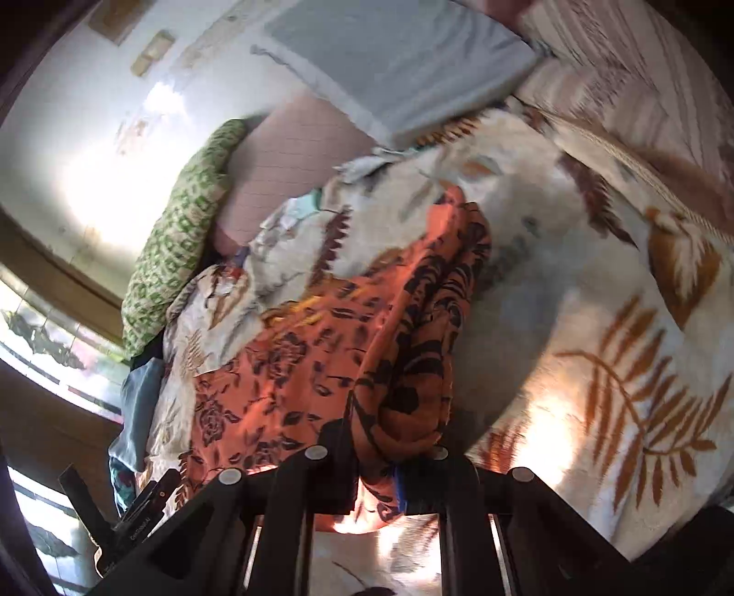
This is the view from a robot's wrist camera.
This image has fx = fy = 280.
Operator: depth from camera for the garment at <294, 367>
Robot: It's 29.5 cm away.
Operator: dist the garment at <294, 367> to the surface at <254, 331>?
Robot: That's roughly 17.3 cm.
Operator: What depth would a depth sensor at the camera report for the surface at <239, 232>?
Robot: The depth is 60.9 cm.
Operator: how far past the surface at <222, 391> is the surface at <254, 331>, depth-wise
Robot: My estimate is 6.4 cm.
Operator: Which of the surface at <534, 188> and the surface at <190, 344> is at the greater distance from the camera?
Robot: The surface at <190, 344> is more distant.
